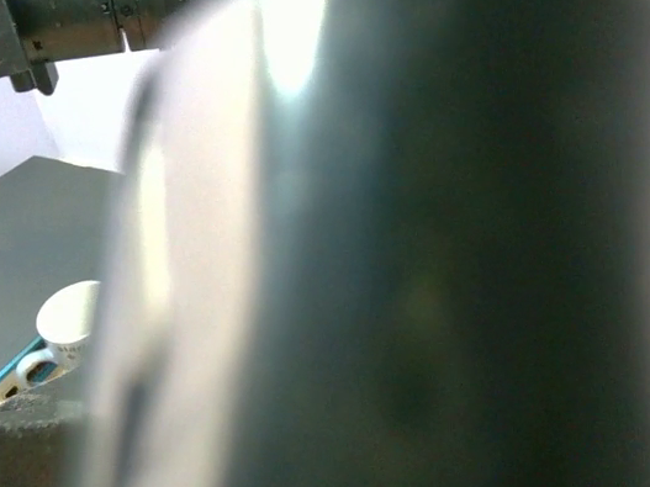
Q: Tell me by how much the spot at [90, 229] is farther from the camera than the spot at [3, 14]. Report lengths in millimetres. No need to be exact. Tell me briefly.
A: 376 millimeters farther.
Q: Is the distance from the camera to the spot at [1, 393] greater than the distance to the spot at [107, 22]? Return a boolean.
A: True
Q: For this photo, is the spot at [38, 228] or the spot at [131, 9] closer to the camera? Tell me briefly.
A: The spot at [131, 9], by the look of it.
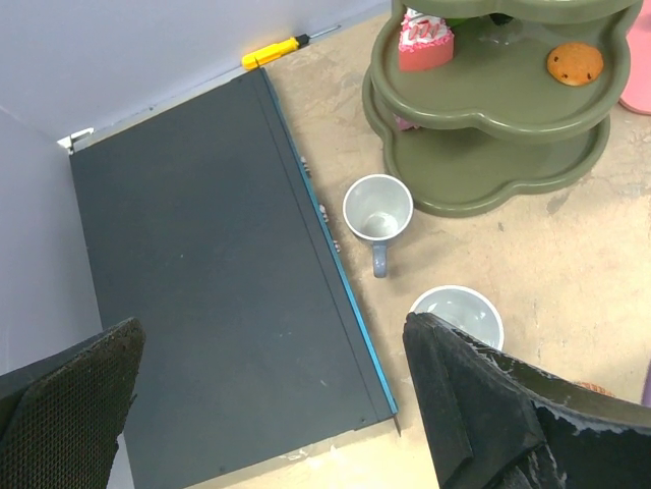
Q: Tell me by how much the spot at [116, 322] is farther from the camera than the spot at [375, 69]. Report lengths in millimetres. No need to be exact. Tell me briefly.
A: 89 millimeters farther.
Q: Is the distance from the camera to the spot at [619, 108] greater than the distance to the spot at [482, 390]? Return a boolean.
A: True
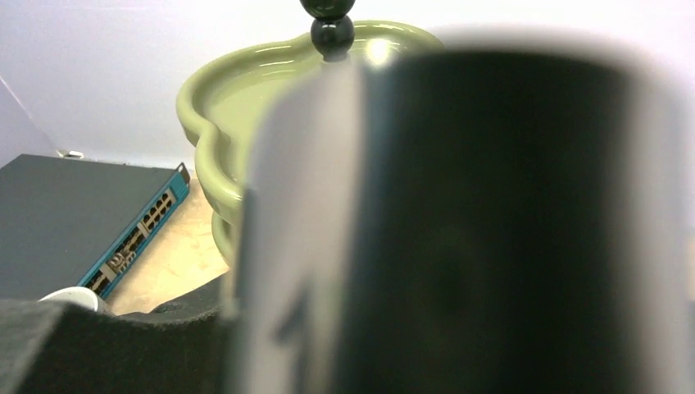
Q: Tell me by how much the spot at [79, 80] is farther from the camera than the spot at [678, 52]. Report lengths in millimetres. No need to be exact. Tell me briefly.
A: 202 millimeters farther.
Q: Is the distance from the camera to the spot at [124, 130] greater than the distance to the spot at [184, 259]? Return a boolean.
A: True
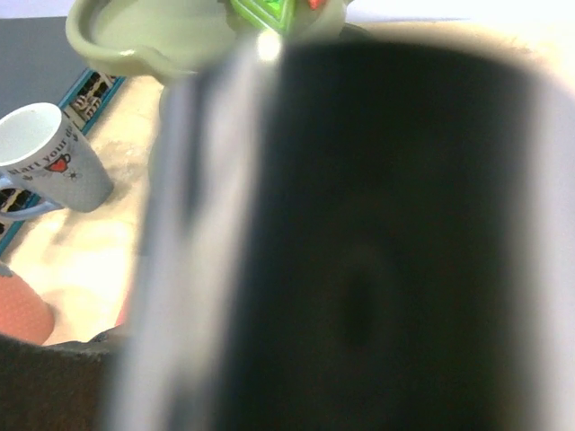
Q: Is the distance from the camera to the spot at [125, 231] greater than the distance to the spot at [128, 39]? Return a boolean.
A: True
